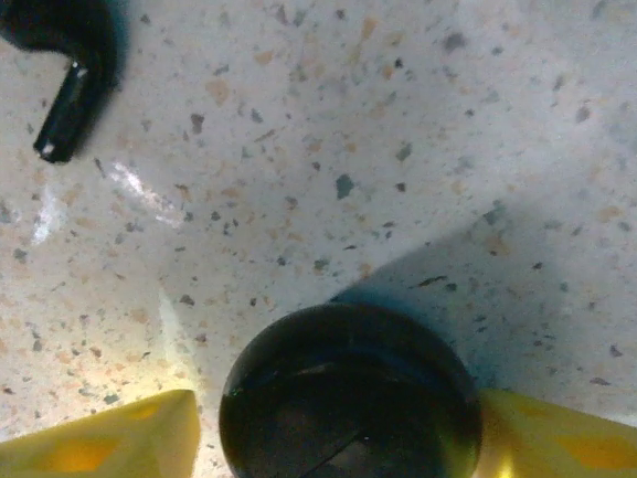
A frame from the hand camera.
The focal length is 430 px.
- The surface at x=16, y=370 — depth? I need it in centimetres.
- Roughly 10.0 centimetres.
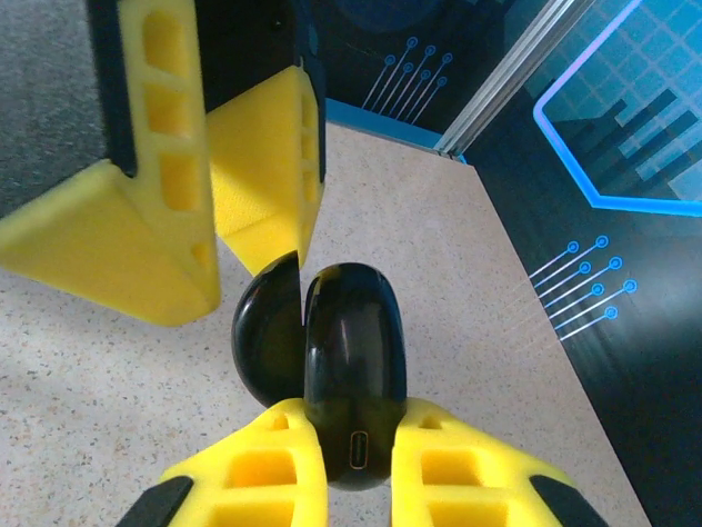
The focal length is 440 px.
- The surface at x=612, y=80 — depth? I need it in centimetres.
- Roughly 62.2 centimetres.
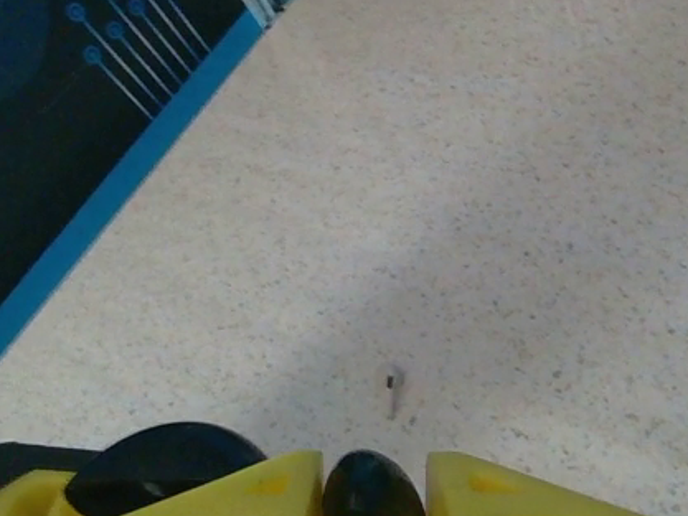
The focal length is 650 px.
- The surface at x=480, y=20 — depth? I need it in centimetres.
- Roughly 56.0 centimetres.
